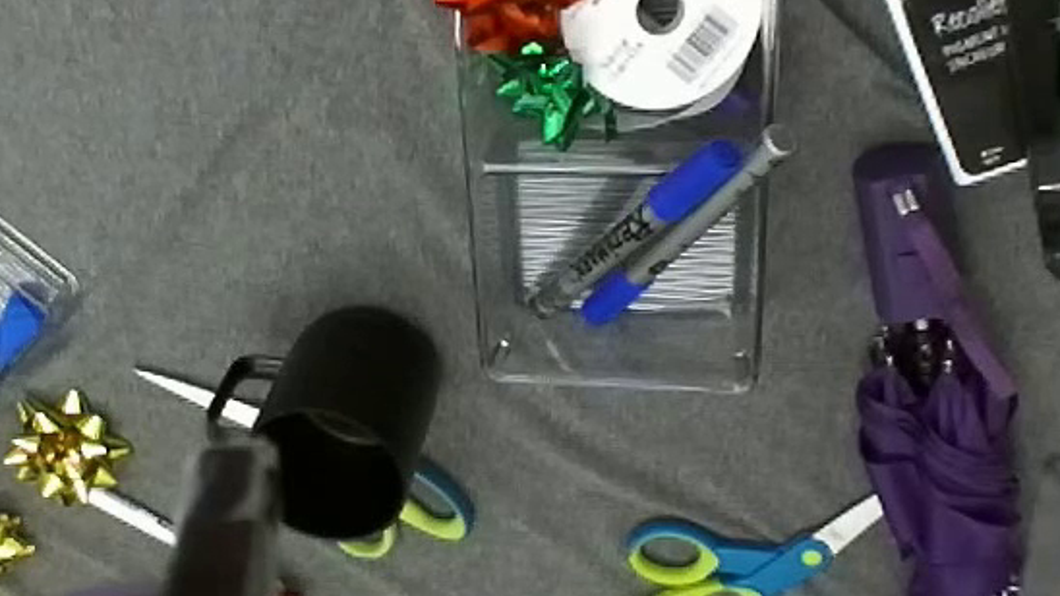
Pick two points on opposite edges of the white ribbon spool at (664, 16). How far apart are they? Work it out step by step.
True size ≈ 8.4 cm
Edges: (559, 16), (763, 16)
Size in pixels = 763 − 559 = 204 px
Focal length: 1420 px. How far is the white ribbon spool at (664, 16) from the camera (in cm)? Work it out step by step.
Distance = focal length × true size / size in pixels = 1420 × 8.4 / 204 = 58.5 cm
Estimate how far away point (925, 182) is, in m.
0.613
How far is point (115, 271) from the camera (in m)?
0.774
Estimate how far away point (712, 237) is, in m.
0.674
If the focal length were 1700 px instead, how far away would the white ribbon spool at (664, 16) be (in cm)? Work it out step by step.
Distance = focal length × true size / size in pixels = 1700 × 8.4 / 204 = 70.0 cm
